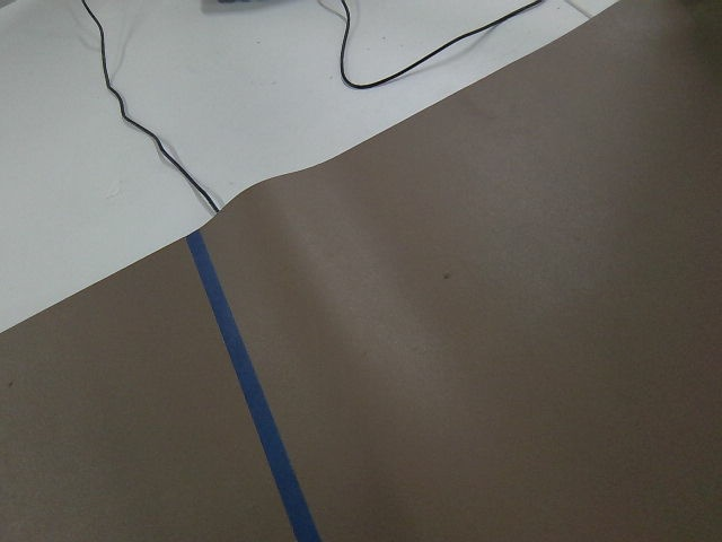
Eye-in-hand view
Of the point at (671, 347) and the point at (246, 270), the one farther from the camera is the point at (246, 270).
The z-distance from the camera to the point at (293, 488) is 9.7 inches.
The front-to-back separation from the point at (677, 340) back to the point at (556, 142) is 2.8 inches.
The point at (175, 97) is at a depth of 22.9 inches.
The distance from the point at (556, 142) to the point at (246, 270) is 7.9 inches.
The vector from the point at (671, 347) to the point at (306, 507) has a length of 7.2 inches.
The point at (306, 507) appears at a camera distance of 9.5 inches.
